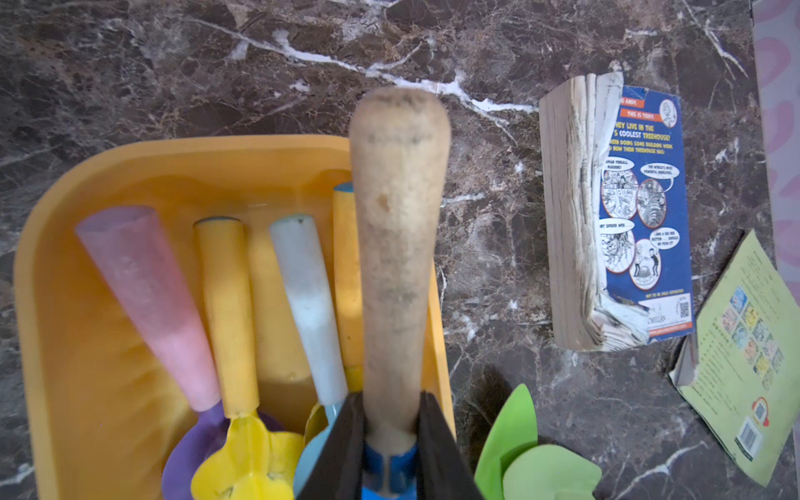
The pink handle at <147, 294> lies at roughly 0.119 m from the camera.
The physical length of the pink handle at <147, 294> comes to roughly 0.098 m.
